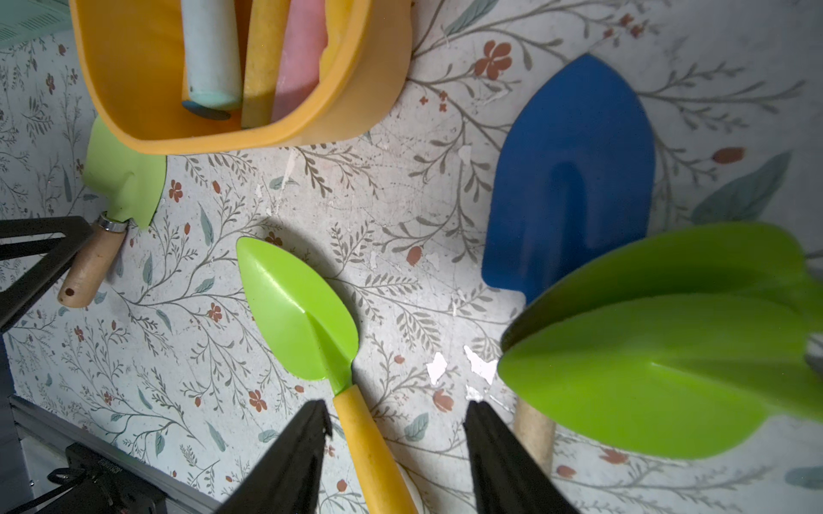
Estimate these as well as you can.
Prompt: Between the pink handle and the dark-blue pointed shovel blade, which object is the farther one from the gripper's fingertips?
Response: The pink handle.

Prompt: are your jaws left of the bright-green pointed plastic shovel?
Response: No.

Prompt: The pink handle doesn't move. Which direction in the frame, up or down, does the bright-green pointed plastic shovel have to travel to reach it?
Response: Up.

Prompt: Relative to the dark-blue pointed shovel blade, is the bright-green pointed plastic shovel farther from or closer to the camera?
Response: Farther.

